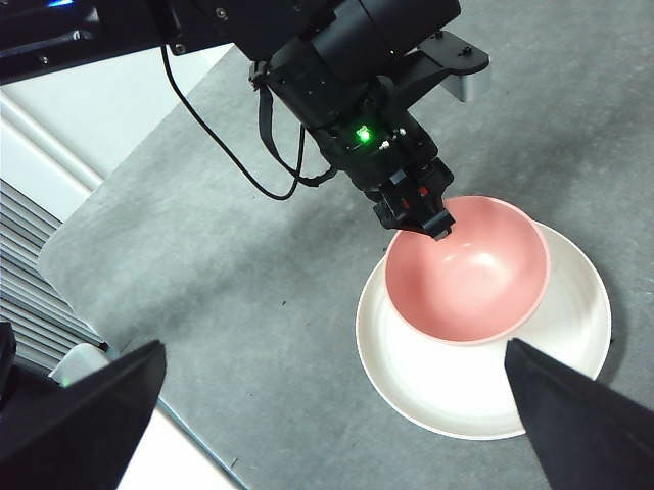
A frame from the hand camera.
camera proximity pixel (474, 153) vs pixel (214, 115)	pixel (474, 153)
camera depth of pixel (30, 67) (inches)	9.7
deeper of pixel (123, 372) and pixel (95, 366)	pixel (95, 366)
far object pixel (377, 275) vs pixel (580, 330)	pixel (377, 275)
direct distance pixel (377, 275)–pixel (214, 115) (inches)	19.4
